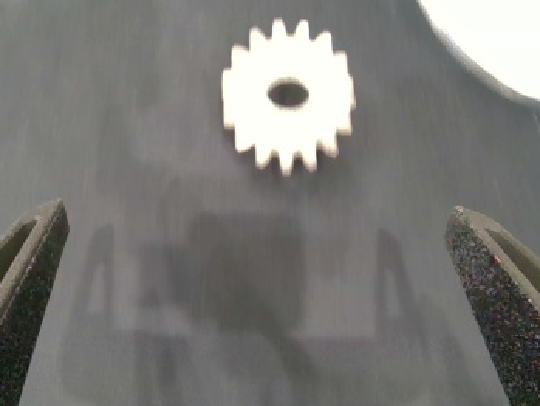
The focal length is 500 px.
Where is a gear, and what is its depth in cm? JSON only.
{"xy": [288, 99], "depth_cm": 16.7}
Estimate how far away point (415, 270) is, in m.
0.189
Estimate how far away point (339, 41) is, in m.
0.188
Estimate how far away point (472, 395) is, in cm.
19.0
